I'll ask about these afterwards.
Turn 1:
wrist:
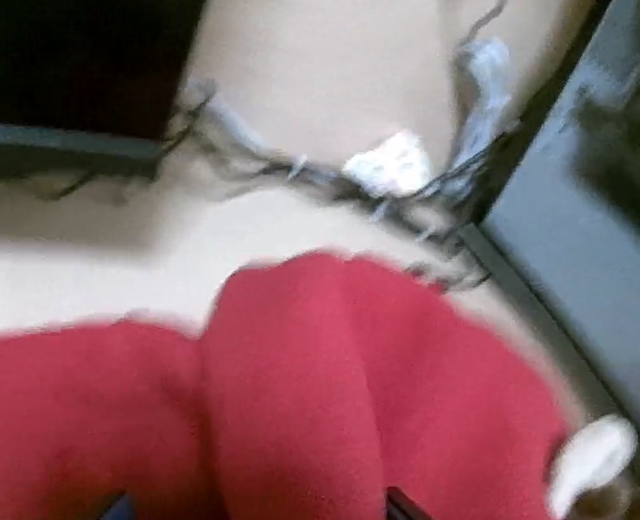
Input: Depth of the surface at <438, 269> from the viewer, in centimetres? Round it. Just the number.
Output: 52
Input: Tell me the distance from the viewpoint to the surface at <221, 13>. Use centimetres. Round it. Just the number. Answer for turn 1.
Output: 44
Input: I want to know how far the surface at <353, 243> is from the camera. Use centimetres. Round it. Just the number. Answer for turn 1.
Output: 49
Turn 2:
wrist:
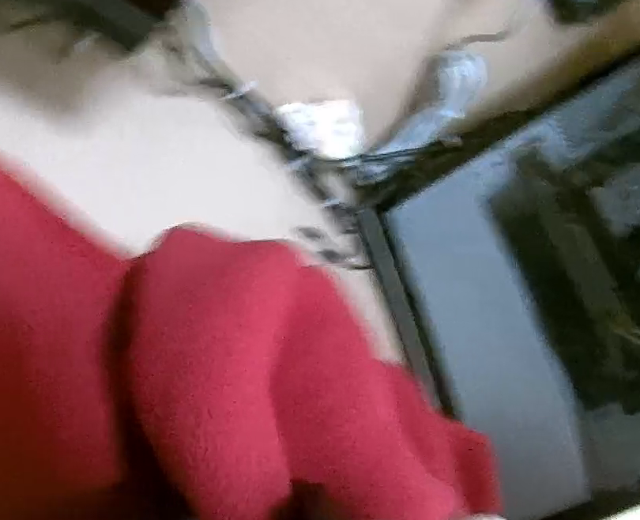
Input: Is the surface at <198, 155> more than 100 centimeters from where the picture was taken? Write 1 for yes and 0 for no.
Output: 0
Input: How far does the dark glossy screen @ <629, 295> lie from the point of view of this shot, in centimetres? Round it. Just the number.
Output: 44
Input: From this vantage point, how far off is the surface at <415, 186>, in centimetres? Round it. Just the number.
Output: 58
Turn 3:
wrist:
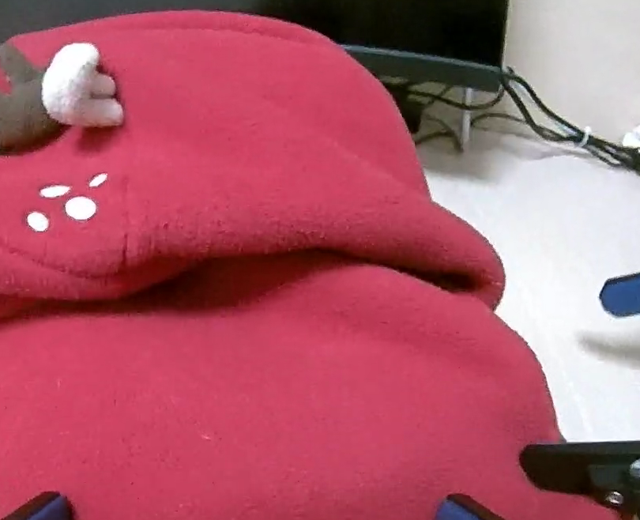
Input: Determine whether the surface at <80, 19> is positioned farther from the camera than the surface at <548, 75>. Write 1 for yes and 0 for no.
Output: 0
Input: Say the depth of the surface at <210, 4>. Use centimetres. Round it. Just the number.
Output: 33
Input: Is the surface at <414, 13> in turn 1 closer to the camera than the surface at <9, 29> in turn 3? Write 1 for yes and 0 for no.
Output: 0
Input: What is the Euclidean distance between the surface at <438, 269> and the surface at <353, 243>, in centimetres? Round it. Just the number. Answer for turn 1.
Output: 9
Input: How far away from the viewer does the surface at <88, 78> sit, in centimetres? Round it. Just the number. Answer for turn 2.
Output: 34
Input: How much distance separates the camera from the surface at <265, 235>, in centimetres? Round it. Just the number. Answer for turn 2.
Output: 42
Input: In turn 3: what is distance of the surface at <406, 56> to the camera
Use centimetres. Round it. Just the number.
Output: 35
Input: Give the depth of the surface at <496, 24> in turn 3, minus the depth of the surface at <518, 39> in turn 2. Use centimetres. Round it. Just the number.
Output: -20
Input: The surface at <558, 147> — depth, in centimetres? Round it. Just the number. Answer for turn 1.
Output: 51
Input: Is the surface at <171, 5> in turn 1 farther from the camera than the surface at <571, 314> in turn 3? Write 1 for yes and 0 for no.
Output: 0
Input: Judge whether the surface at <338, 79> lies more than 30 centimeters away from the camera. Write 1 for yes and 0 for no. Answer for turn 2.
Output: 1
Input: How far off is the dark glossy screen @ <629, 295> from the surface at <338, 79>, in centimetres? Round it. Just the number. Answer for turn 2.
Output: 32
